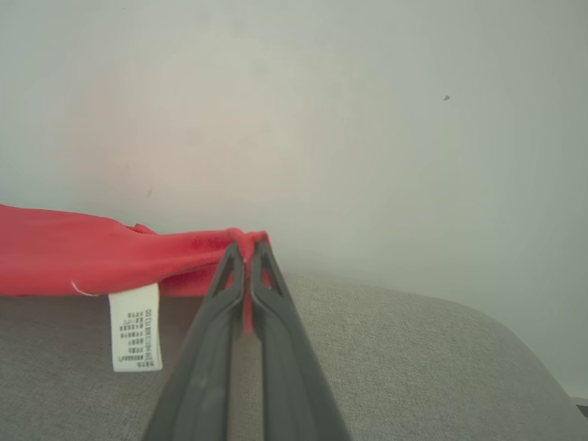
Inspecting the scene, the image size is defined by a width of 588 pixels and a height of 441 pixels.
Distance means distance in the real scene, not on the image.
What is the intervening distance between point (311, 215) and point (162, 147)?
0.782 ft

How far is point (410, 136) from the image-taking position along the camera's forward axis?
0.41 m

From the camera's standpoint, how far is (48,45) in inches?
14.45

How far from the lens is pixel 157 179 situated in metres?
0.44

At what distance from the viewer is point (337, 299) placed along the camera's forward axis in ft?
1.03

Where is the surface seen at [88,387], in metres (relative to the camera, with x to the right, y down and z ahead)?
(-0.131, 0.106, 0.169)

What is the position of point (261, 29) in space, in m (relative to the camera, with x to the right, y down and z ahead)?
(-0.039, -0.222, 0.361)

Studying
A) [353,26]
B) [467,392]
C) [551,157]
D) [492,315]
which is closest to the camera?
[467,392]

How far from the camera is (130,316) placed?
0.361ft

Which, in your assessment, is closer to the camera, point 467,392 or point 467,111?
point 467,392

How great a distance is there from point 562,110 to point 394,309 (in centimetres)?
31.4

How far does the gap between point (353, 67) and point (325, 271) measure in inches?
11.41

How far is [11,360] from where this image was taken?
0.559 feet

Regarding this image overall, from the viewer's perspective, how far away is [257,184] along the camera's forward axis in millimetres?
440

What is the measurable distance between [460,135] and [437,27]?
0.13m

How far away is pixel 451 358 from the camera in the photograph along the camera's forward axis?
27.2cm

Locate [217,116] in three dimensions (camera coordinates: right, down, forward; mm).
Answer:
(-103, -139, 402)

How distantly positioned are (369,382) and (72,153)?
1.624 ft

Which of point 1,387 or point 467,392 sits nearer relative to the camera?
point 1,387

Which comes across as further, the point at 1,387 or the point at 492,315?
the point at 492,315

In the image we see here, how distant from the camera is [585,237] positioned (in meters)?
0.46

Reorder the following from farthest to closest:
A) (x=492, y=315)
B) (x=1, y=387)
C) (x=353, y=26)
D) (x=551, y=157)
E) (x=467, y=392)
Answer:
(x=492, y=315) → (x=551, y=157) → (x=353, y=26) → (x=467, y=392) → (x=1, y=387)

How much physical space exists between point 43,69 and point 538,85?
24.42 inches
